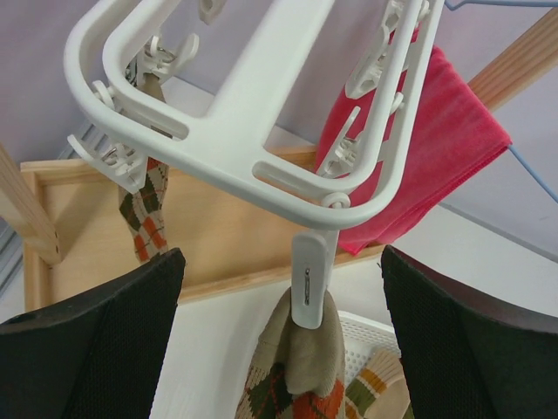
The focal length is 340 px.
**Question:** From where this photo was taken, how far away is the sock near column 297, row 366, in inches? No need to be exact. Say it as you would aloud.
**Answer:** seven inches

